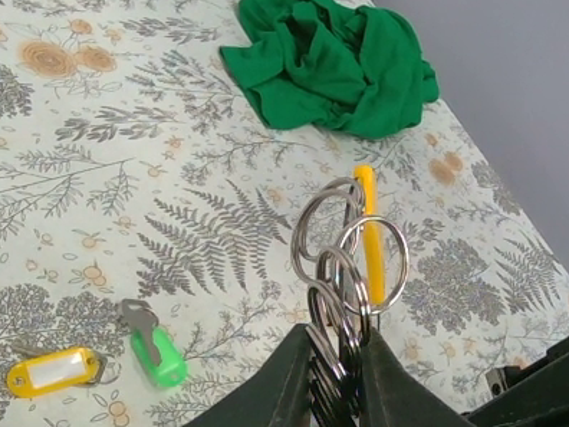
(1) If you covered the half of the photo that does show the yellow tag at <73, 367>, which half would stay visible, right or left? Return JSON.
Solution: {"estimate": "right"}
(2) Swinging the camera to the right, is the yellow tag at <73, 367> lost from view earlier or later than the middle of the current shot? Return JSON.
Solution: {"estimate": "earlier"}
